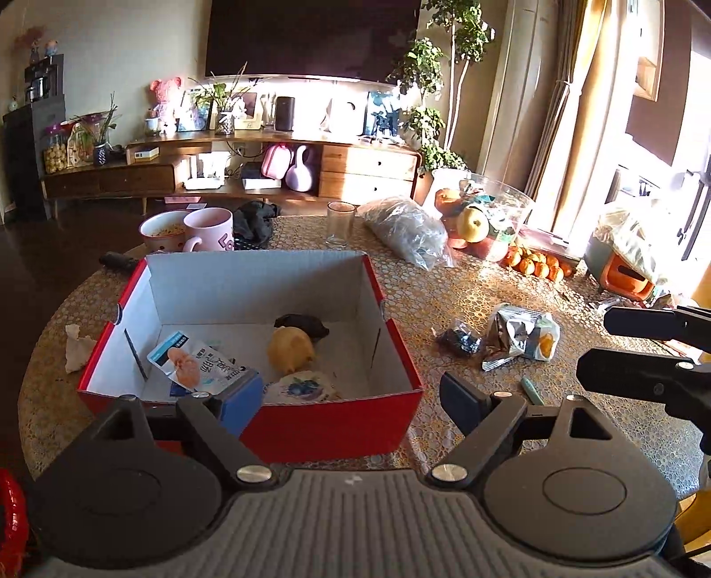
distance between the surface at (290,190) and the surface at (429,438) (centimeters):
171.5
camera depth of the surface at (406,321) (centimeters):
48.6
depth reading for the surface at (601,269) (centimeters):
62.6
